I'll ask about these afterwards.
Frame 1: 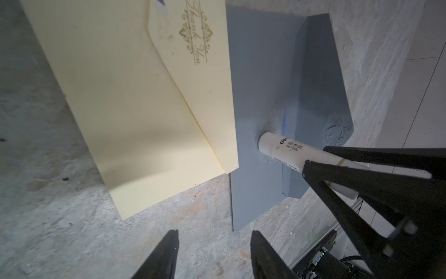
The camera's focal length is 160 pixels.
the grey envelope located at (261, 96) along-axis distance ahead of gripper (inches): 4.0
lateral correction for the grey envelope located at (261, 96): right
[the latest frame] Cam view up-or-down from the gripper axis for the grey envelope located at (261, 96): up
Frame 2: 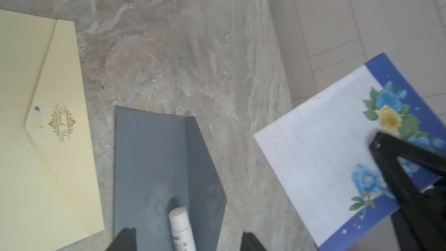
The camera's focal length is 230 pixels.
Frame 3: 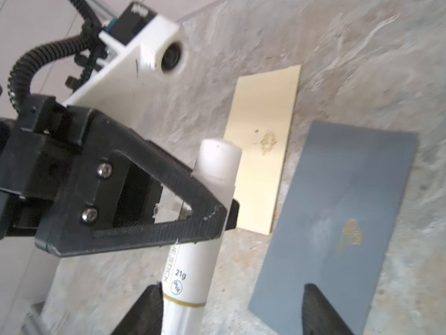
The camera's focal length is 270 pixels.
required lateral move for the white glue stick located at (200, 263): left
